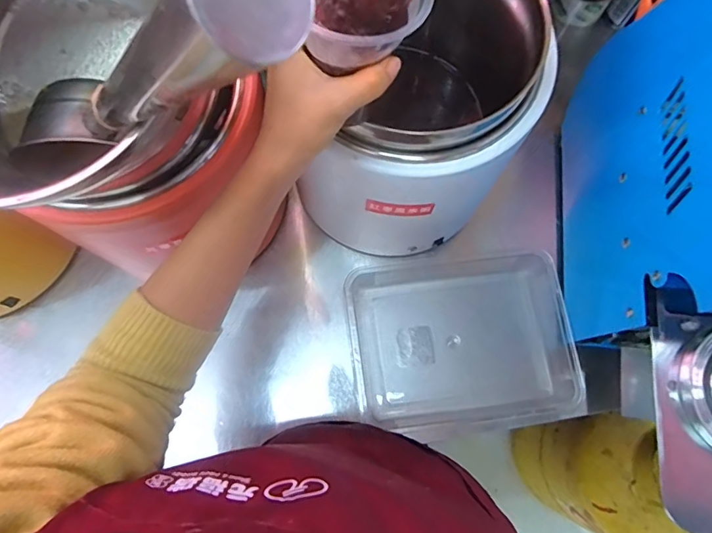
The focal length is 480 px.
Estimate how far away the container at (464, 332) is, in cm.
61.4
